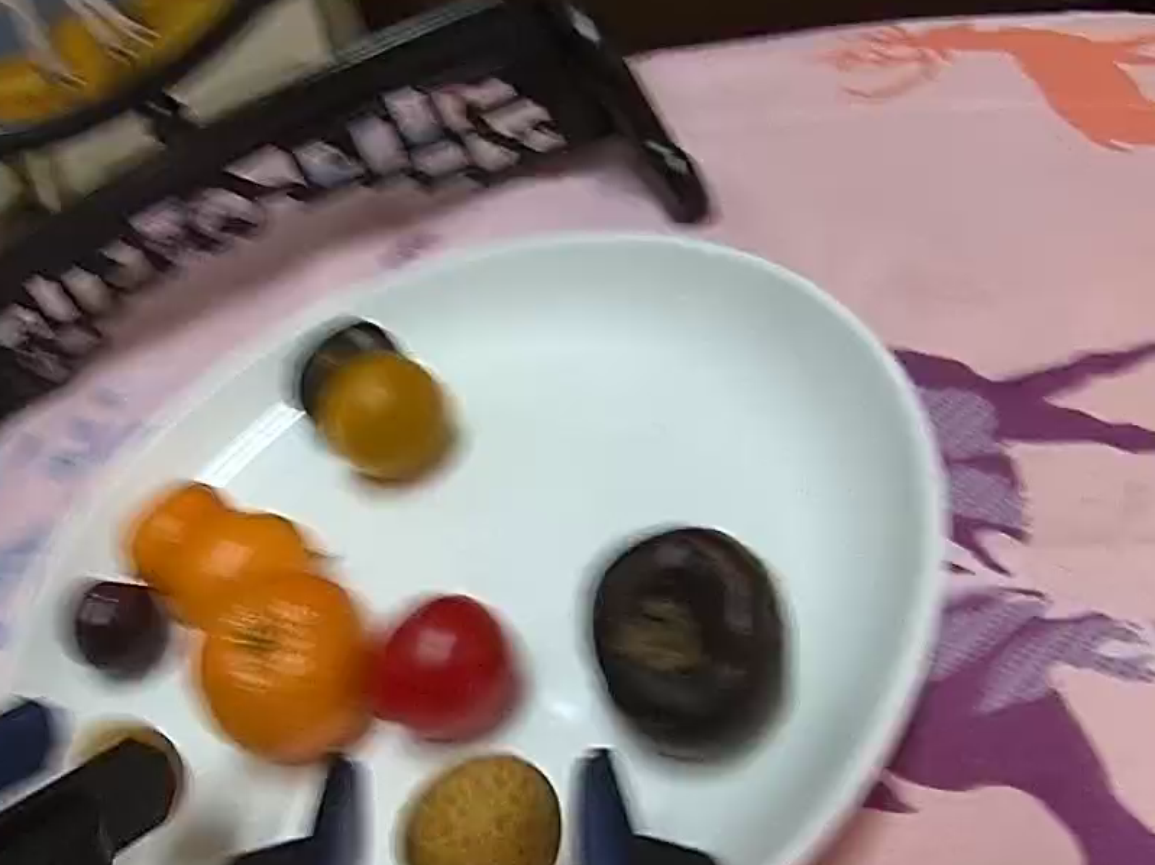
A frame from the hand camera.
The breadth of the small red fruit is about 0.030 metres.
Between the plate @ (630, 382) and the small red fruit, the object deeper in the scene is the plate.
